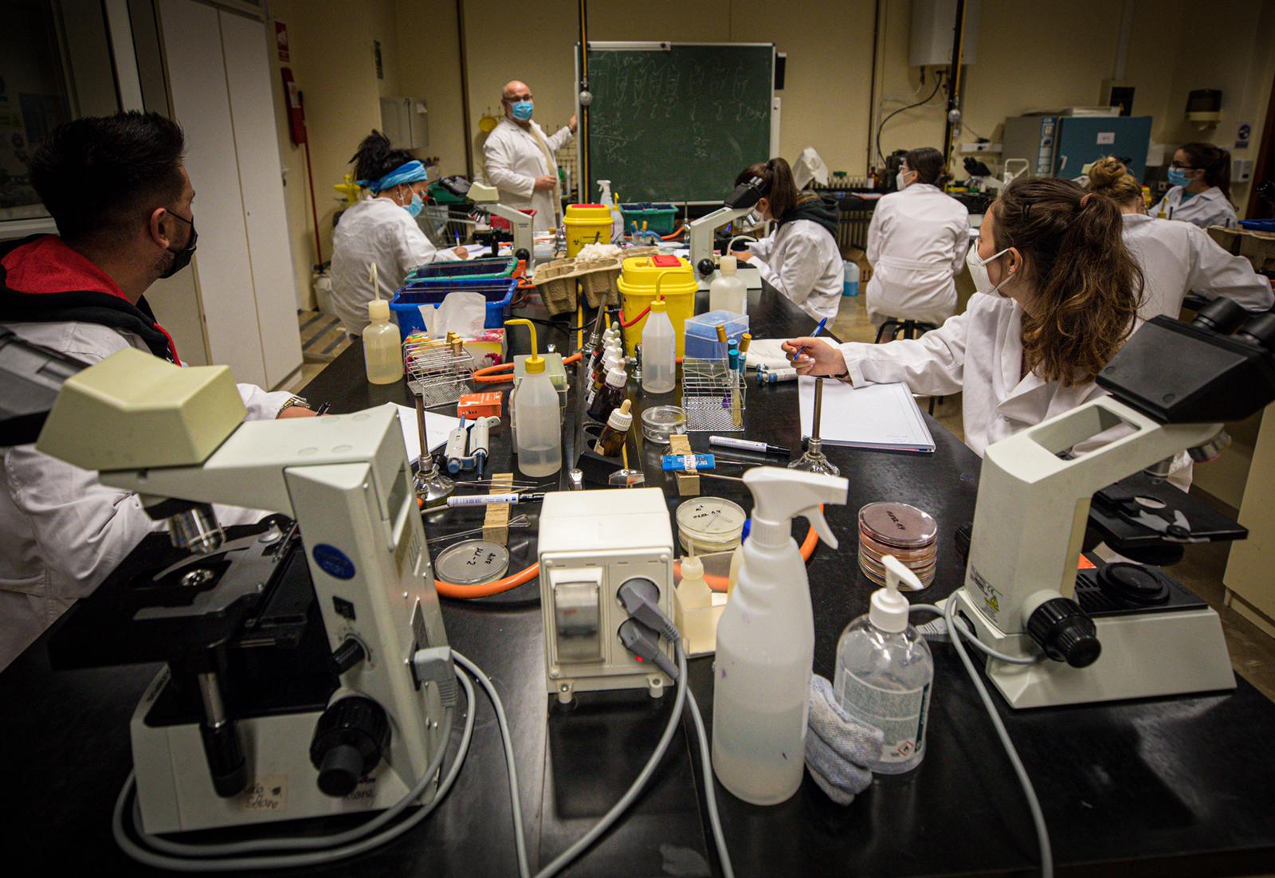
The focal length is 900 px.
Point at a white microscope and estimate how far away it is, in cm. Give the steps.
Location: (253, 603)
Opposite edges: (150, 354), (348, 809)
Apparent span = √((348 - 150)² + (809 - 354)²) = 496 px
Real span ≈ 36.7 cm
Depth = focal length · real span / apparent span = 900 · 36.7 / 496 = 66.6 cm
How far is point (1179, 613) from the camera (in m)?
0.80
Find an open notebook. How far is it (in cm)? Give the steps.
Location: (866, 417)
Opposite edges: (801, 403), (928, 429)
Apparent span = √((928 - 801)² + (429 - 403)²) = 130 px
Real span ≈ 20.4 cm
Depth = focal length · real span / apparent span = 900 · 20.4 / 130 = 141.2 cm
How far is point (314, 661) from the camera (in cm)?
72.7
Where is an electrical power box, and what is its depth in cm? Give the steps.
Location: (596, 580)
Opposite edges: (590, 690), (613, 488)
Apparent span = √((613 - 590)² + (690 - 488)²) = 203 px
Real span ≈ 17.3 cm
Depth = focal length · real span / apparent span = 900 · 17.3 / 203 = 76.7 cm
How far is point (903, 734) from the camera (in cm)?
72.0
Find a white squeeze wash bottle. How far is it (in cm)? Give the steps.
Location: (769, 642)
Opposite edges: (749, 801), (790, 469)
Apparent span = √((790 - 749)² + (801 - 469)²) = 335 px
Real span ≈ 24.3 cm
Depth = focal length · real span / apparent span = 900 · 24.3 / 335 = 65.3 cm
